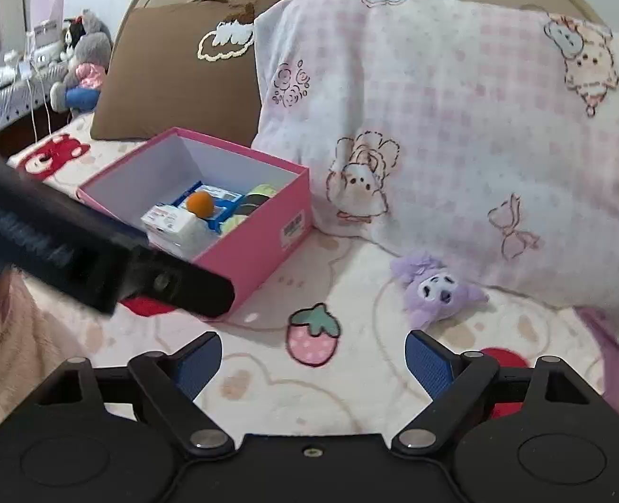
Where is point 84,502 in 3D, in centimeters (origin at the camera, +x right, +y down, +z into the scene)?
(-3.4, 3.7, 3.4)

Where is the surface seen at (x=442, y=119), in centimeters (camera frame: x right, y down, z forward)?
(16.6, -16.5, 39.8)

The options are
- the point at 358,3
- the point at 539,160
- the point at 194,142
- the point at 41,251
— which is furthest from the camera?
the point at 194,142

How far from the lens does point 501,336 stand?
360mm

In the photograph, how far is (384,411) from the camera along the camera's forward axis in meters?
0.31

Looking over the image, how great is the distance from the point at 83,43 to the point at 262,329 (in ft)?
4.59

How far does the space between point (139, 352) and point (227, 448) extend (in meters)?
0.37

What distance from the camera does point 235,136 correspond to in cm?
62.1

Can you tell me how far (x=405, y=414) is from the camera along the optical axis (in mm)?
307

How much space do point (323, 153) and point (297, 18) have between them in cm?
22.3

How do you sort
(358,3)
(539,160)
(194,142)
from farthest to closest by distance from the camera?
(194,142) > (358,3) > (539,160)

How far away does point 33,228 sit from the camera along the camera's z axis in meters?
0.06

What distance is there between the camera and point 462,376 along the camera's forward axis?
0.257 ft

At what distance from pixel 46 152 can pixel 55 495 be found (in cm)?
103.9

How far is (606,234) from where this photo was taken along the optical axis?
1.007 ft

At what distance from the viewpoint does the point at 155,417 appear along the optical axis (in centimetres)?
6.5

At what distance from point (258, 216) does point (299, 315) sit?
0.12 metres

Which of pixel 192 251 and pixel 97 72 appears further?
pixel 97 72

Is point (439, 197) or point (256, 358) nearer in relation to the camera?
point (256, 358)

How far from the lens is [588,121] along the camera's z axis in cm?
30.0

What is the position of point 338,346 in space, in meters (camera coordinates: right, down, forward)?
(0.032, 0.102, 0.370)

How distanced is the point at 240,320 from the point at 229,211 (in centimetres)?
17.9
